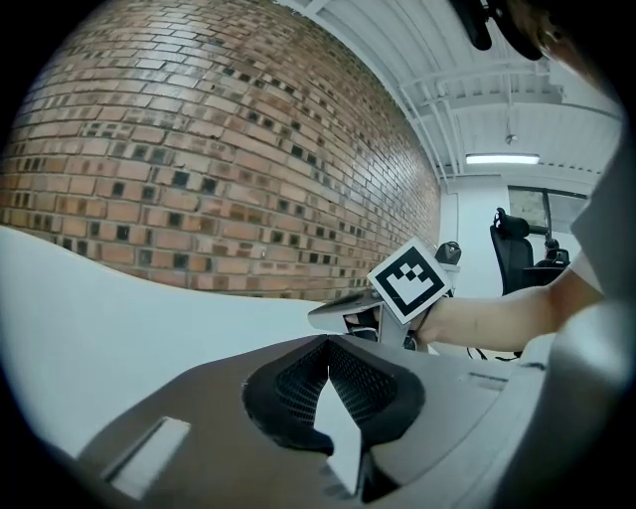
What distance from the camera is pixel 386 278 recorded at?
0.469 feet

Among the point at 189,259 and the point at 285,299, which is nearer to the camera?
the point at 189,259

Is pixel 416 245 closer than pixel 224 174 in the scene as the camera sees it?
Yes

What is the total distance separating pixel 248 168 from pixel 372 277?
507 millimetres

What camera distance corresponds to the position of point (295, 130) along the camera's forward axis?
501 millimetres

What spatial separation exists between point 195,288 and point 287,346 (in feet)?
1.524

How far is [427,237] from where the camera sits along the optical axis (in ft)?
6.158

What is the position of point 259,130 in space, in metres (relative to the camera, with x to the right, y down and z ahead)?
(-0.215, -0.442, 0.419)

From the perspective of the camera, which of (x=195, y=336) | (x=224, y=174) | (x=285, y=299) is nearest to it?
(x=195, y=336)

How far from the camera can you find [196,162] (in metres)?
0.325

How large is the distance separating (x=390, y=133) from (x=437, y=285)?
1.432 metres

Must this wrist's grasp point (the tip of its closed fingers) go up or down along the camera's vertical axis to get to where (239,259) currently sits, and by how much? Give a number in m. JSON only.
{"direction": "up", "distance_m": 0.039}

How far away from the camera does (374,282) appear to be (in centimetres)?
14.8

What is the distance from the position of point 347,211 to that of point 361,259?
30.2cm

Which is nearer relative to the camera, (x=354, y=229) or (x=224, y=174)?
(x=224, y=174)

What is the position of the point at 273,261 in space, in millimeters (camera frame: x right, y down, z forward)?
(-172, 23, 534)

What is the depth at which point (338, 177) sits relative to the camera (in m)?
0.677

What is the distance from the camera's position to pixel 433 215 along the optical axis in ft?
6.799

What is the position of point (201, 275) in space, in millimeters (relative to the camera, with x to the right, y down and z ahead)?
(-364, 62, 386)

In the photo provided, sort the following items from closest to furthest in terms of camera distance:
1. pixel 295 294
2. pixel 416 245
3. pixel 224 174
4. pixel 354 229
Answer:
pixel 416 245 < pixel 224 174 < pixel 295 294 < pixel 354 229

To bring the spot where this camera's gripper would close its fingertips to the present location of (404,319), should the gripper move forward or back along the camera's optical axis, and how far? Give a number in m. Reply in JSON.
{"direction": "forward", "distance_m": 0.020}

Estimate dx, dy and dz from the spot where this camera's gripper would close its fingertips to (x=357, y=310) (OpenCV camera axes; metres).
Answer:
(0.035, 0.012, 0.059)

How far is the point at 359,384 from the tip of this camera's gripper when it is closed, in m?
0.048

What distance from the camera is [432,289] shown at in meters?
0.122

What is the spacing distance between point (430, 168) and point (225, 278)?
296.7cm

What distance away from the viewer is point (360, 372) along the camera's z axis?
68 mm

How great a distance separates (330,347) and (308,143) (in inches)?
27.75
